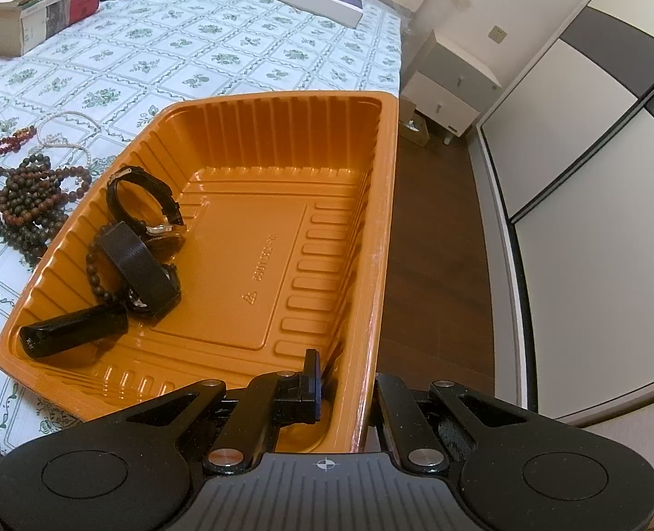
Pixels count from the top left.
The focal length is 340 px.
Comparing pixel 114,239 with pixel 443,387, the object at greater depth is pixel 114,239.
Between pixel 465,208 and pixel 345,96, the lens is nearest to pixel 345,96.
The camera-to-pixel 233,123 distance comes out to 27cm.
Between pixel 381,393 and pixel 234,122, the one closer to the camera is pixel 381,393.
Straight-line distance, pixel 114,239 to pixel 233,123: 15cm.
